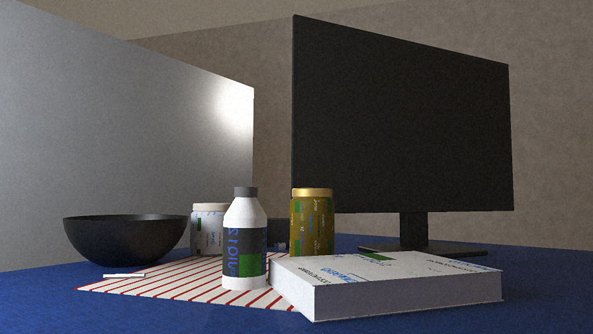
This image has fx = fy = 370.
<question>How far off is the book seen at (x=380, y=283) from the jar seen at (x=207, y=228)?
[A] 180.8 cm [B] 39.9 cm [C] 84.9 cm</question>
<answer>B</answer>
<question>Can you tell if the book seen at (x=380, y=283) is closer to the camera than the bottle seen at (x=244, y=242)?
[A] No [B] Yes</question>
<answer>B</answer>
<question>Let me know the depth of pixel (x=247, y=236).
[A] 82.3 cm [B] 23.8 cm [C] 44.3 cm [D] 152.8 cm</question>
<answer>C</answer>
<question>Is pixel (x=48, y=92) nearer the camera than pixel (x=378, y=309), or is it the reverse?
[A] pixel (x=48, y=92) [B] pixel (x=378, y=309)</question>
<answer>B</answer>
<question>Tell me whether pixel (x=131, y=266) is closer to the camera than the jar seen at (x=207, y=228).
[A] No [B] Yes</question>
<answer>B</answer>
